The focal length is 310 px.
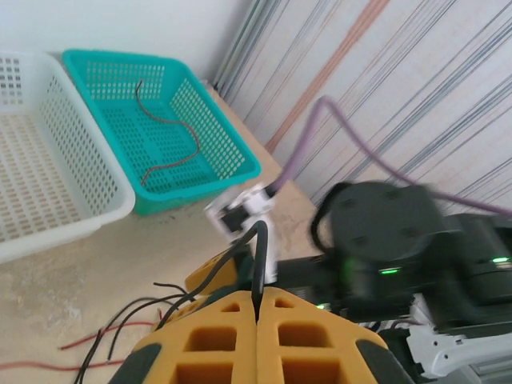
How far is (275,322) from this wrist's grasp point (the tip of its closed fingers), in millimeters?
24

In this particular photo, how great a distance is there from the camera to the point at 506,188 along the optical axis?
599mm

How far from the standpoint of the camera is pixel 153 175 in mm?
603

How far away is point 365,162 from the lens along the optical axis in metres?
0.76

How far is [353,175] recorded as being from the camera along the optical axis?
786 millimetres

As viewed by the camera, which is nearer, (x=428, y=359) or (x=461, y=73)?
(x=428, y=359)

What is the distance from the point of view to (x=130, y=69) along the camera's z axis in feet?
2.12

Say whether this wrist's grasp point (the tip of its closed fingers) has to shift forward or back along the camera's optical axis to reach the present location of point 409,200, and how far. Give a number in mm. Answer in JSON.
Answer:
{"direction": "forward", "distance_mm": 91}

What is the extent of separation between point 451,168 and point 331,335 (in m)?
0.71

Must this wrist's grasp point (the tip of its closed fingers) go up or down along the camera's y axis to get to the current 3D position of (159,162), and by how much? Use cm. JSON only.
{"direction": "up", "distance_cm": 9.1}

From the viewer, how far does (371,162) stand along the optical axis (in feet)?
2.50

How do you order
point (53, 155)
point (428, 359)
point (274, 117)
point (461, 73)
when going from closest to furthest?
point (428, 359) < point (53, 155) < point (461, 73) < point (274, 117)

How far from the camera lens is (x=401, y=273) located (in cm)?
17.6

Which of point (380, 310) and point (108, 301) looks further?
point (108, 301)

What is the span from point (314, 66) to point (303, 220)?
38.4 cm

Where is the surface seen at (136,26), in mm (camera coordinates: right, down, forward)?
(-265, -371, 703)

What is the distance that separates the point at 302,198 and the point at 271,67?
369mm

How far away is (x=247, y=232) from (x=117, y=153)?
31.4 centimetres

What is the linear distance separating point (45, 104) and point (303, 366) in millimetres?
624

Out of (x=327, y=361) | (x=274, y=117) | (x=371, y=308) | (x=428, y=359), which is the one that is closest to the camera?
(x=327, y=361)

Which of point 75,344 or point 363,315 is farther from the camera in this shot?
point 75,344

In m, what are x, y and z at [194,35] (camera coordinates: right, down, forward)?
(-0.158, -0.414, 0.831)

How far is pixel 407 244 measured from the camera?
0.17 m

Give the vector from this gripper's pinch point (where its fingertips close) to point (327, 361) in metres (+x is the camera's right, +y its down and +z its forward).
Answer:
(0.013, -0.002, -0.036)

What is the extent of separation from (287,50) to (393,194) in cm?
72.0

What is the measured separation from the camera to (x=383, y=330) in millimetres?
485

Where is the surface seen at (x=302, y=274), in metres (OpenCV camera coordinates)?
(0.039, 0.067, 0.246)
